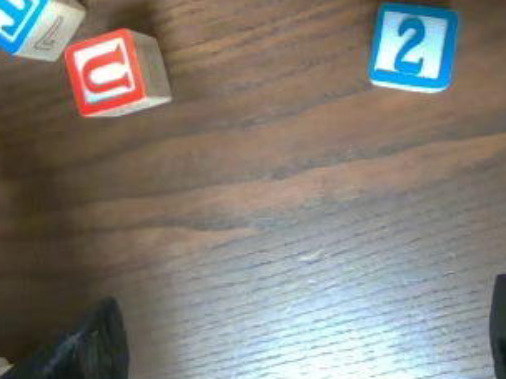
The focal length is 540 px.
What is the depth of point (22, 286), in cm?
26.4
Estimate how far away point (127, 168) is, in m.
0.253
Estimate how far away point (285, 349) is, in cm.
24.5
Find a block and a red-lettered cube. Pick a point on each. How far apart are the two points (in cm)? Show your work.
Block: at (415, 47), depth ≈ 20.2 cm
Red-lettered cube: at (115, 62), depth ≈ 22.0 cm
Gap across the image ≈ 11.8 cm
Depth gap = 22.0 − 20.2 = 1.8 cm
Distance = √(gap across the image² + depth gap²) = √(11.8² + 1.8²) = 11.9 cm
